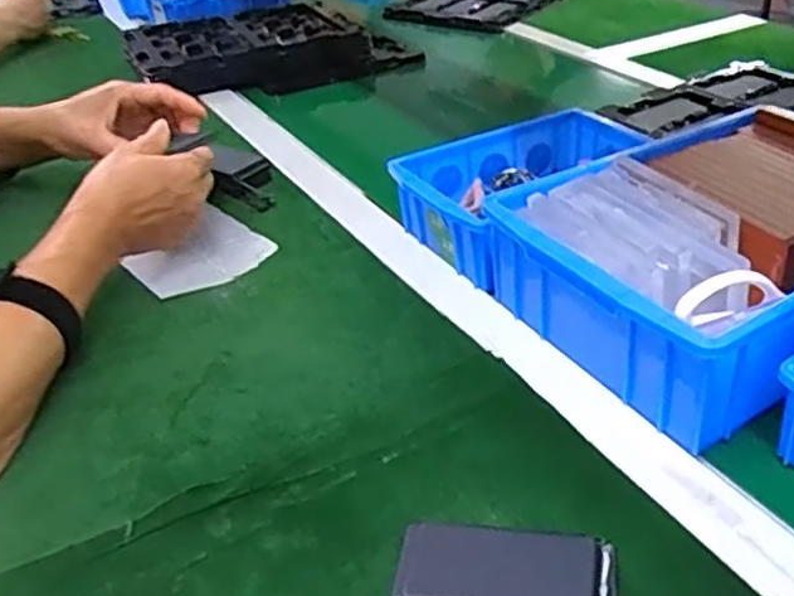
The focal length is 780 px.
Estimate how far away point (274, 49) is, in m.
1.038
